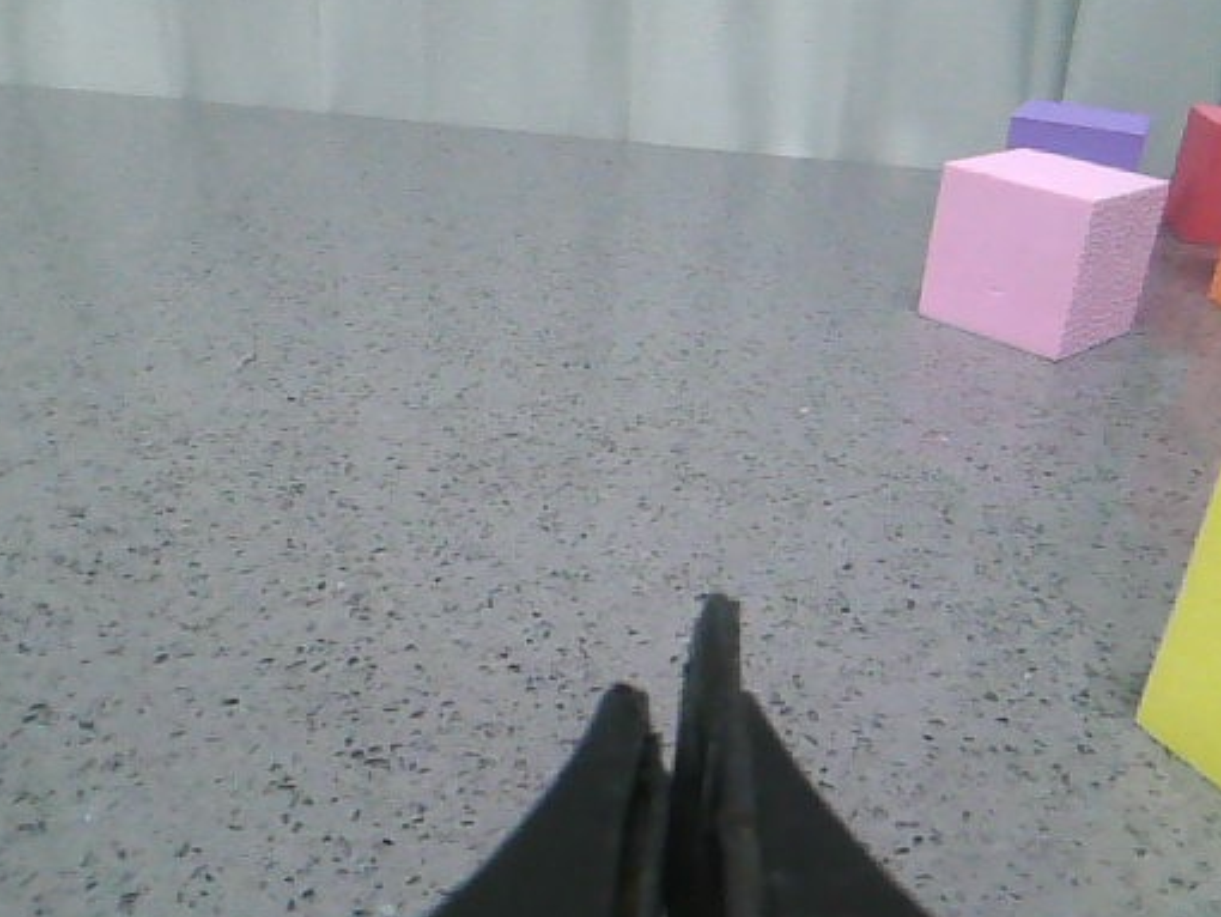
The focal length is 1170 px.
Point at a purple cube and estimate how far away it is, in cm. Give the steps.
Position in the image: (1097, 135)
Edges: (1011, 118), (1143, 143)
Size in pixels = √((1143 − 1011)² + (143 − 118)²) = 134 px
True size ≈ 6.0 cm
Distance from the camera = focal length × true size ÷ size in pixels = 1170 × 6.0 ÷ 134 = 52.4 cm
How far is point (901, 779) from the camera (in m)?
0.22
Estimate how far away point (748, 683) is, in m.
0.25
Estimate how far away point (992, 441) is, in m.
0.37
